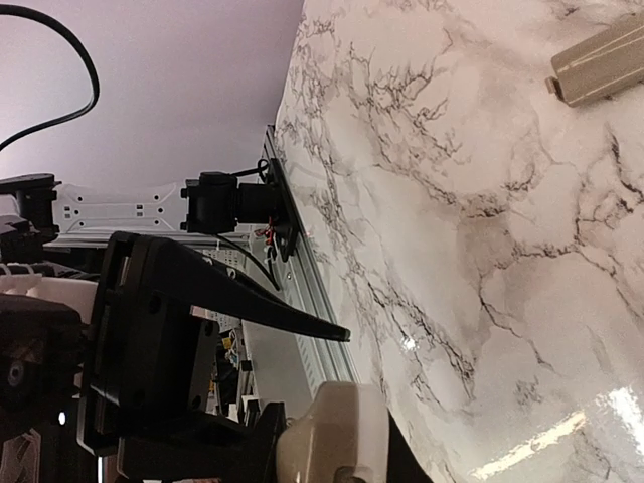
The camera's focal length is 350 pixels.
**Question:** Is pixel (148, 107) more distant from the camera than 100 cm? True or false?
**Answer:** False.

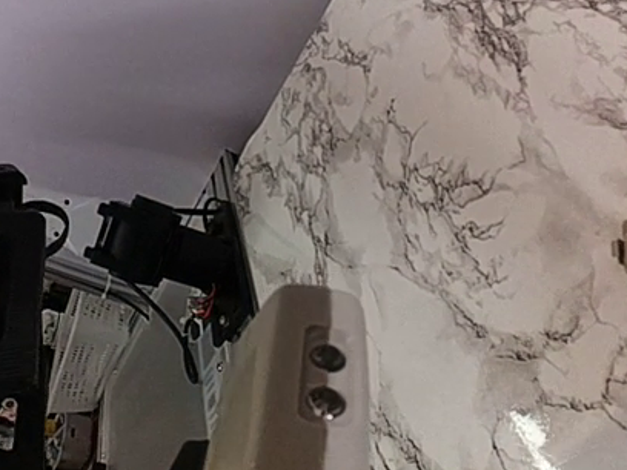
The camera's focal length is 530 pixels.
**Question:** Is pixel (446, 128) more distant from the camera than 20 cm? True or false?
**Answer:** True.

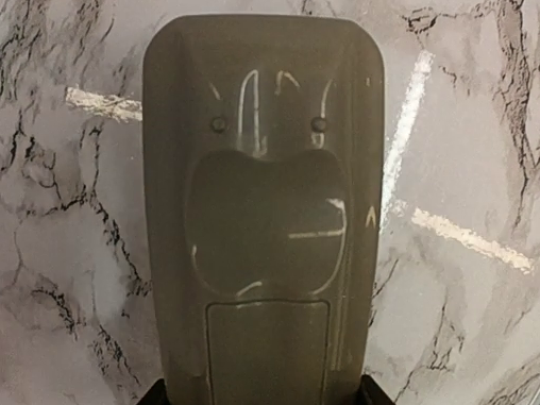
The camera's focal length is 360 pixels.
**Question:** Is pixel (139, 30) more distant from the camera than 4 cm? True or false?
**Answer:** True.

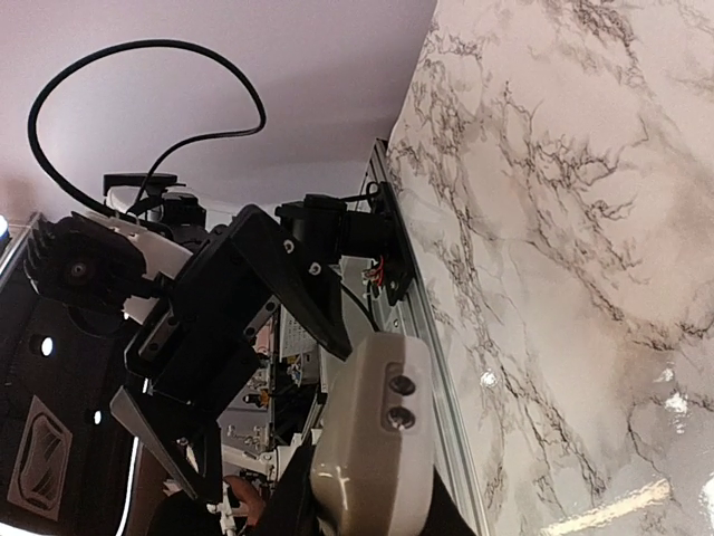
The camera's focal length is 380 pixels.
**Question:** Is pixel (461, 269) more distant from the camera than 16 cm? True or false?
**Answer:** True.

